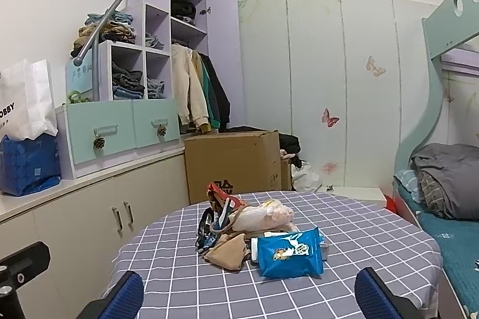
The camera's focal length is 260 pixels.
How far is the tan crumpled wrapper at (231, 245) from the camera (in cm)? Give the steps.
Physical size ≈ 5.3 cm
Endpoints: (220, 266), (237, 235)
Size in pixels = sqrt((237 - 220)^2 + (266 - 235)^2) = 35 px
Distance from the camera = focal length * physical size / size in pixels = 260 * 5.3 / 35 = 39.4 cm
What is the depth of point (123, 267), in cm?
39.1
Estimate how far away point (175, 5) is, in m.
1.423
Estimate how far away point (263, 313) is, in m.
0.287
